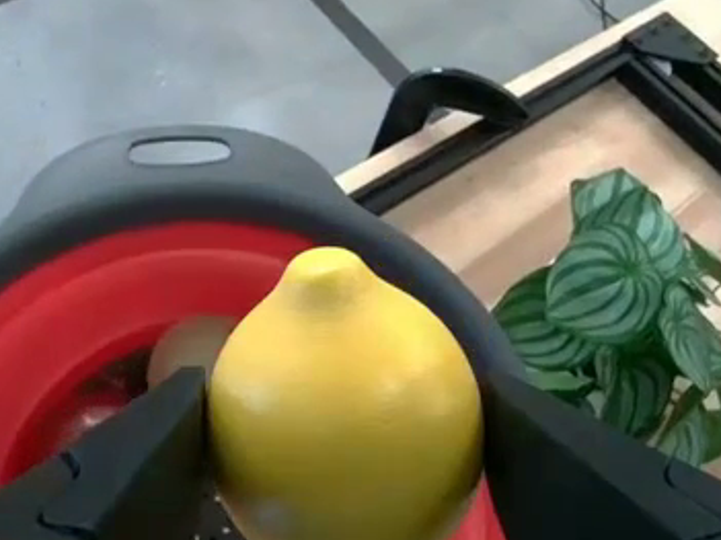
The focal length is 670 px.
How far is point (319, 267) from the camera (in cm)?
9.0
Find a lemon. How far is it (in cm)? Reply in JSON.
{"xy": [346, 393], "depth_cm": 8.6}
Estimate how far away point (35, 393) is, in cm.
22.1
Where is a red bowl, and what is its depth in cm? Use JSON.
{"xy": [85, 311], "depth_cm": 22.7}
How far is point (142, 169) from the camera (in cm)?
21.6
